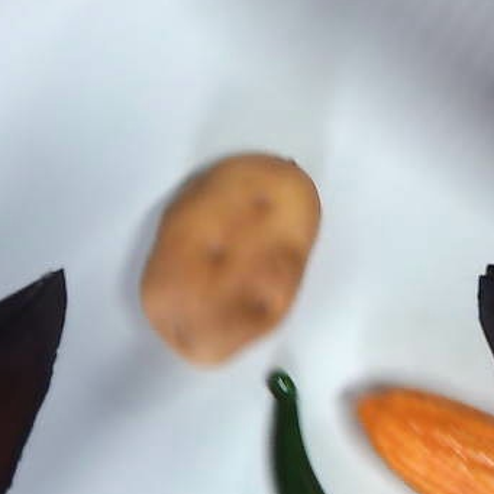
the potato along-axis distance ahead of gripper: 0.114m.
lateral correction for the potato: Left.
